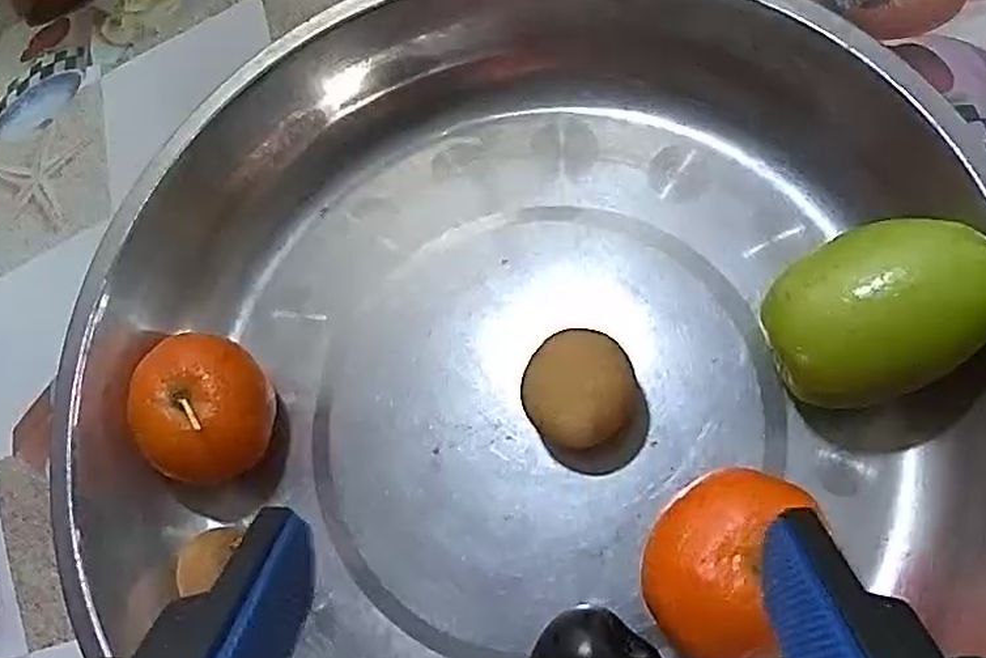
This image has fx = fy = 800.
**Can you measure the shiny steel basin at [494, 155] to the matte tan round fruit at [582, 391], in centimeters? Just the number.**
7.4

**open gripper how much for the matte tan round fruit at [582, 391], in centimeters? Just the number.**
2.4

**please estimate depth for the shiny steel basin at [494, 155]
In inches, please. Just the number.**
8.1

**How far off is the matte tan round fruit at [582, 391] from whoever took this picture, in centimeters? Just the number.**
16.3

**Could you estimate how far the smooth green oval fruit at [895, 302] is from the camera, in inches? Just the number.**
5.6

